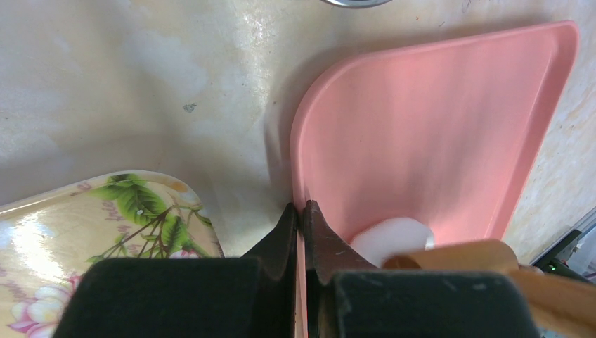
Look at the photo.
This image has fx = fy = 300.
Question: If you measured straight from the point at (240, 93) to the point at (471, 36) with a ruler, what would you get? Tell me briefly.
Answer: Straight line: 12.8 centimetres.

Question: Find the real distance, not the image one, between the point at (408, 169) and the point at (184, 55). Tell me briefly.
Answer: Roughly 13.9 centimetres in a straight line.

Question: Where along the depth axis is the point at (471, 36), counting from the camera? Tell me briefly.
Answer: I'd say 15.8 centimetres.

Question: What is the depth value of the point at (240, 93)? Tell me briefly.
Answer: Maybe 11.3 centimetres.

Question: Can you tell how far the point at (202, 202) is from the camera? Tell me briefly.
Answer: It's 12.5 centimetres away.

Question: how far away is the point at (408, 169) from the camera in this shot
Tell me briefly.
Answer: Roughly 18.5 centimetres from the viewpoint.

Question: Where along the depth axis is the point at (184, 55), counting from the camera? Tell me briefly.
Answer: Somewhere near 9.8 centimetres.

